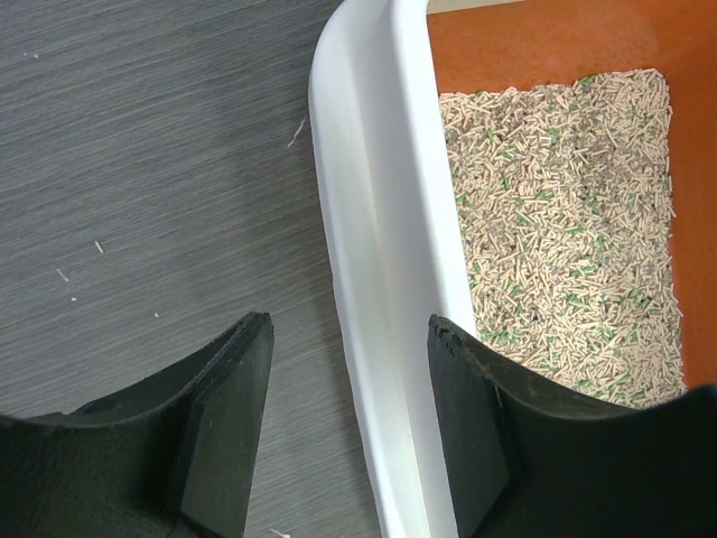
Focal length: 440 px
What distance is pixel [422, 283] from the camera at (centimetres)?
The camera is 16.0 centimetres from pixel [422, 283].

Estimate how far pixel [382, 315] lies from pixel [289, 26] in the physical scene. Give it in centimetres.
Somewhere around 22.1 centimetres.

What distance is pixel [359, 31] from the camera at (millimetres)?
Around 187 millimetres.

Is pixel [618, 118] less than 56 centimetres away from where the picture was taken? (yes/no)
yes

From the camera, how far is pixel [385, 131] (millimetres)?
About 167 millimetres from the camera.

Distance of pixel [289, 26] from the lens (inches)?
It's roughly 11.7 inches from the lens.

